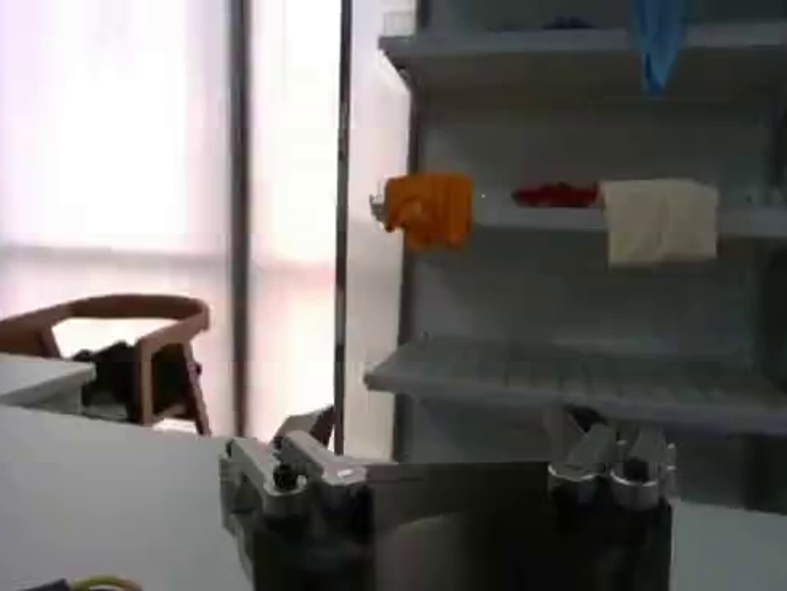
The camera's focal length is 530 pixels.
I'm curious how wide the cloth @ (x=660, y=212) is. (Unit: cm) Approx. 19.2 cm
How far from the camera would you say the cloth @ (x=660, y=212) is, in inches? Approx. 38.8 in
